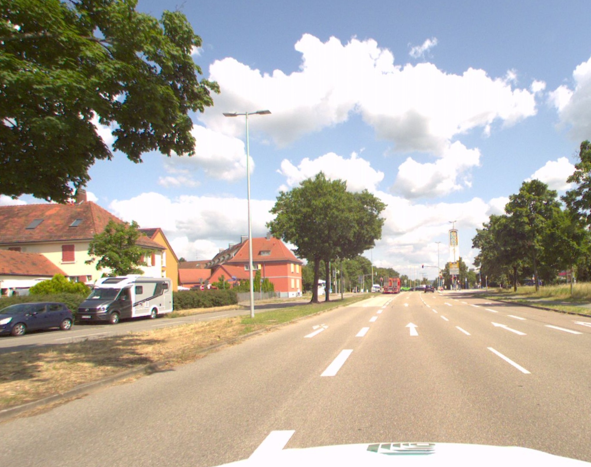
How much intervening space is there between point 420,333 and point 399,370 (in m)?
6.22

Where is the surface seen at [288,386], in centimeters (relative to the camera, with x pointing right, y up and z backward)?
(-6, -233, -651)

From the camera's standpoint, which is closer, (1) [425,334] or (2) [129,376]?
(2) [129,376]

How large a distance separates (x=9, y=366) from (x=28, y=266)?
34326 mm

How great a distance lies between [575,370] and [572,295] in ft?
99.1

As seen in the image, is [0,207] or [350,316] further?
[0,207]

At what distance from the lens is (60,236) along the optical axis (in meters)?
42.6

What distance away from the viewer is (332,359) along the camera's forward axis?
8525 millimetres

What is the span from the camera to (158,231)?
6929 centimetres

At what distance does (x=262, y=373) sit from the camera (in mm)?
7658

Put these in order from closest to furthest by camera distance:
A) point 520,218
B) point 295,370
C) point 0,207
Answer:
point 295,370, point 520,218, point 0,207

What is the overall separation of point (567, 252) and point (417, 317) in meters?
21.5

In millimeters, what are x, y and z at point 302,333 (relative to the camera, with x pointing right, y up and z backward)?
(320, -3353, -14391)

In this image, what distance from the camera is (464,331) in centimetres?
1283

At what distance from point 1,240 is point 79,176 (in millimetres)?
38699

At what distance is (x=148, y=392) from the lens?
6.70m

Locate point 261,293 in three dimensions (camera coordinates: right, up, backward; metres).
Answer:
(-4.54, -9.01, -66.08)

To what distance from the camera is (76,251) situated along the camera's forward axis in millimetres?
41817

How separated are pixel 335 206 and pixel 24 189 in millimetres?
25001

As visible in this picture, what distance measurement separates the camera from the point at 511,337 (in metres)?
11.0

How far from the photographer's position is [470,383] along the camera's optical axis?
229 inches

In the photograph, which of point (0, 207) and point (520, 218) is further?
point (0, 207)

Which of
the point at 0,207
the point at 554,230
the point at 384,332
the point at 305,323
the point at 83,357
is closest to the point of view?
the point at 83,357
